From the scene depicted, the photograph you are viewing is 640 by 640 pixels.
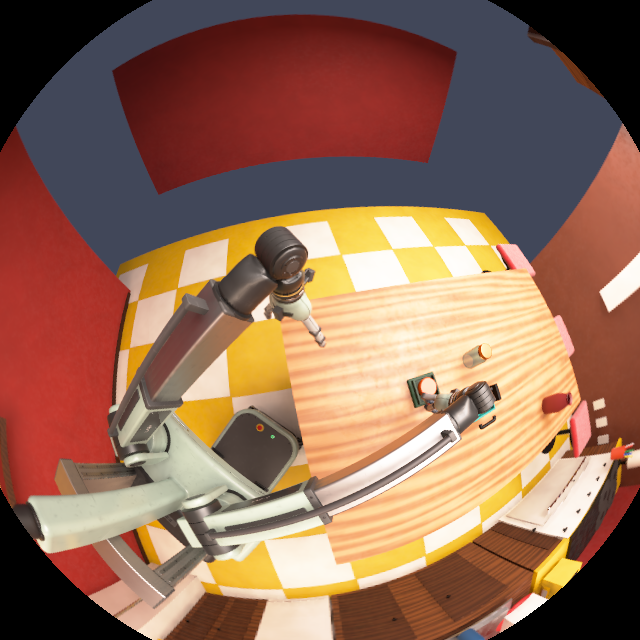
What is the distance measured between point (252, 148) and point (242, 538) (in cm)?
463.1

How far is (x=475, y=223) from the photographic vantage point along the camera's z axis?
2684 mm

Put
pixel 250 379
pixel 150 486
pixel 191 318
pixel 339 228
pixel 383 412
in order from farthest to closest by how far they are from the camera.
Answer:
pixel 339 228 > pixel 250 379 > pixel 383 412 > pixel 150 486 > pixel 191 318

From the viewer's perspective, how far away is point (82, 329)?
44.60 inches

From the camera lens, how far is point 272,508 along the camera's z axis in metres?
0.29

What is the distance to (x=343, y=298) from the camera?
84.4 centimetres

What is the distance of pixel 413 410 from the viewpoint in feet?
2.13

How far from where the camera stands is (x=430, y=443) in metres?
0.33

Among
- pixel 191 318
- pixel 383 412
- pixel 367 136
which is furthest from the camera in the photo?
pixel 367 136

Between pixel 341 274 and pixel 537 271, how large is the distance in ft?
8.99

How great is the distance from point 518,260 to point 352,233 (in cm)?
177.8

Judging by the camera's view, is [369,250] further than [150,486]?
Yes

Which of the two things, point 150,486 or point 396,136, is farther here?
point 396,136

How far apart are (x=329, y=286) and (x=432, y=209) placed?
225.5cm

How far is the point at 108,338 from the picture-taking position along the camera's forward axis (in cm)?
149.7

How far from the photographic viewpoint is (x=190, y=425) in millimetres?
1395

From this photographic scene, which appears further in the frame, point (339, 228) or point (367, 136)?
point (367, 136)

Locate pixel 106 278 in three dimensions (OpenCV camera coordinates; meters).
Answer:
(-2.326, -0.452, 1.526)

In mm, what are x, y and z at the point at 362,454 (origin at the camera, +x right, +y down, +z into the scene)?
(134, 424, 588)

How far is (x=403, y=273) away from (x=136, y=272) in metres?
3.29

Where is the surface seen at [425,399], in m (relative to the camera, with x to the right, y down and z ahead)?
(0.308, 0.232, 0.555)

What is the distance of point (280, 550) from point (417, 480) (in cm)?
141.5

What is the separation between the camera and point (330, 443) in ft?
1.99
